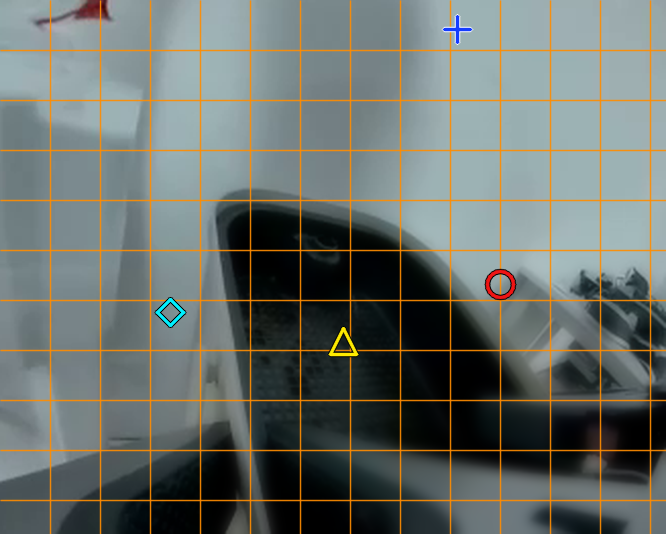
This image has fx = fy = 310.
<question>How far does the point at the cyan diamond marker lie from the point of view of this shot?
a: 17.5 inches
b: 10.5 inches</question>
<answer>a</answer>
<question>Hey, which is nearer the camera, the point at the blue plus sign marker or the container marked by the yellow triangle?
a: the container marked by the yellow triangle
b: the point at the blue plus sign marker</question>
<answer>a</answer>
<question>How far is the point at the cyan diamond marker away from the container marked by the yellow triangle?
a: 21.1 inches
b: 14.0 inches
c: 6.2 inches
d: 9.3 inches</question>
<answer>b</answer>
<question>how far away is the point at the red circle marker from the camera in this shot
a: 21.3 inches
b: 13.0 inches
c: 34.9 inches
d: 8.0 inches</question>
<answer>c</answer>
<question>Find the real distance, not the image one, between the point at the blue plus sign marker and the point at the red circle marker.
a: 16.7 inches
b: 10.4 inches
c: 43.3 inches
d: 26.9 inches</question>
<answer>d</answer>
